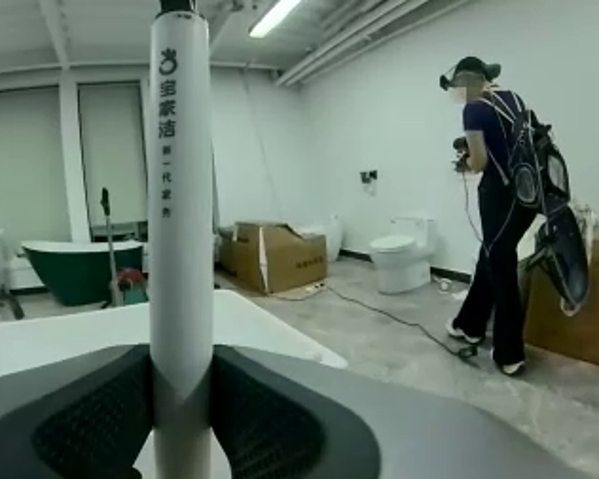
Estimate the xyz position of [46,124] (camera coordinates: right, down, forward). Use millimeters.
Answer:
(-2690, -1266, 2113)

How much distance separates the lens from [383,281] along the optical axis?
2574mm

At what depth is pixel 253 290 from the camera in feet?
8.843

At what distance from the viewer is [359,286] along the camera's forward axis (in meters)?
2.754

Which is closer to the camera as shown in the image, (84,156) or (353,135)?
(84,156)

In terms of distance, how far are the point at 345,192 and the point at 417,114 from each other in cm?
124.9

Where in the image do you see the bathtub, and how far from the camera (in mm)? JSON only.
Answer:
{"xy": [74, 271], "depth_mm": 1976}

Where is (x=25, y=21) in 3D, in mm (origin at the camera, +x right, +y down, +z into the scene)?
(-2207, -1937, 1247)

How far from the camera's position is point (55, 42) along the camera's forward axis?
1.565 meters

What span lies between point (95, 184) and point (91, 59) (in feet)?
4.802

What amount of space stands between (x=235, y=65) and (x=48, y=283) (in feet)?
10.752

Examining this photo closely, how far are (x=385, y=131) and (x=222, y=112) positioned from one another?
6.249 ft

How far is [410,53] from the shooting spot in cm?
255.3

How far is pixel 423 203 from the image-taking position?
9.515 ft

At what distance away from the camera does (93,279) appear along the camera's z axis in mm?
2115

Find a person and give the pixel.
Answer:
(505,220)

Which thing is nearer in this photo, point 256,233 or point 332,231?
point 256,233

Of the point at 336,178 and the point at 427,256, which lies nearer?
the point at 427,256

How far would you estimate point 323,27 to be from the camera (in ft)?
9.328

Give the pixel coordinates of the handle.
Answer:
(177, 205)
